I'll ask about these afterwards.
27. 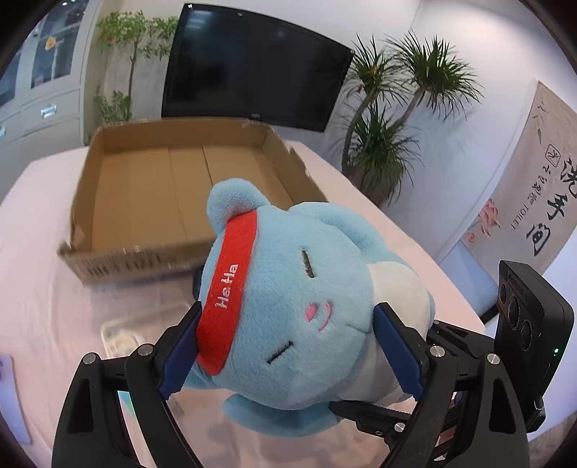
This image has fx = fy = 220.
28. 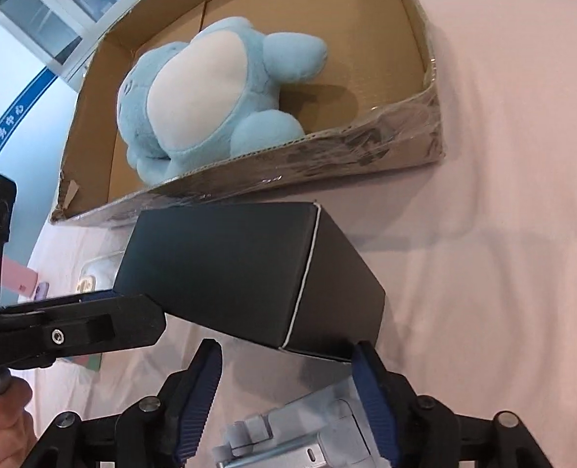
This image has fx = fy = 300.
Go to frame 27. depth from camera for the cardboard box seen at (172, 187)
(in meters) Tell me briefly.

About 0.439 metres from the camera.

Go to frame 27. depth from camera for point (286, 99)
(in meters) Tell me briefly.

Roughly 1.262 metres.

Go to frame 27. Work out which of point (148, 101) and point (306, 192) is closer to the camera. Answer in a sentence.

Point (306, 192) sits closer.

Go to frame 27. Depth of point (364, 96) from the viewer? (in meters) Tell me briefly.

Roughly 1.354 metres from the viewpoint.

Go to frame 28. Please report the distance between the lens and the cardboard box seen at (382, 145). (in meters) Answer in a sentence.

It's roughly 0.160 metres from the lens.

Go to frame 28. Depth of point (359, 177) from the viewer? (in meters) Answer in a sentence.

I'd estimate 0.218 metres.

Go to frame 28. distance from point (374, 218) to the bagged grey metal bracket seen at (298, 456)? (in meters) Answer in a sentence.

They're about 0.154 metres apart.

